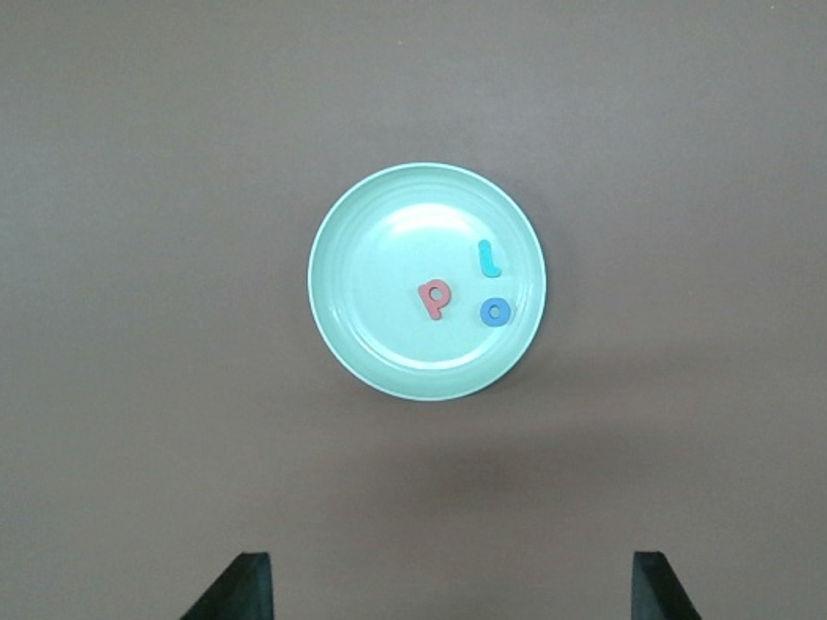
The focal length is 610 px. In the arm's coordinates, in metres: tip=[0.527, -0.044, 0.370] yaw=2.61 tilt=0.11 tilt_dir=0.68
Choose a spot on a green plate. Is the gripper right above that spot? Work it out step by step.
Green plate: pixel (362, 330)
Where the gripper would land: (496, 327)
Error right in the image ≈ -0.116 m
Error up in the image ≈ -0.001 m
Image right, in the arm's axes = (cos(yaw), sin(yaw)) = (cos(2.61), sin(2.61)) = (-0.862, 0.507)
Image up, in the arm's axes = (-sin(yaw), cos(yaw)) = (-0.507, -0.862)
Move = error right × image right + error up × image up = -0.116 × (-0.862, 0.507) + (-0.001) × (-0.507, -0.862) = (0.100, -0.058) m
Goal = tip + move = (0.527, -0.044) + (0.100, -0.058) = (0.627, -0.102) m
Distance to move = √(0.100² + (-0.058)²) = 0.116 m
Lined up (within 0.02 m)? 0.116 ≥ 0.02, so no
